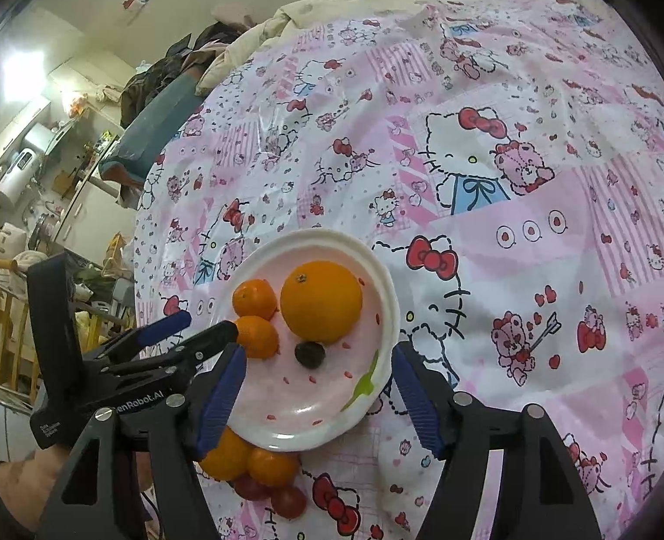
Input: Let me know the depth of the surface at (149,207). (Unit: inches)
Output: 16.5 in
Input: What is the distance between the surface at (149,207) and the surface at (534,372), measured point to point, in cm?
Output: 59.4 cm
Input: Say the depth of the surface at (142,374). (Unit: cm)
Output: 11.2 cm
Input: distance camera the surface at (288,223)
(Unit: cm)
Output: 27.8 cm
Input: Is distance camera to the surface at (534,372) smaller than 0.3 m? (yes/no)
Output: yes
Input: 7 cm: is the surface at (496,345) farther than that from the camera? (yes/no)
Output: yes
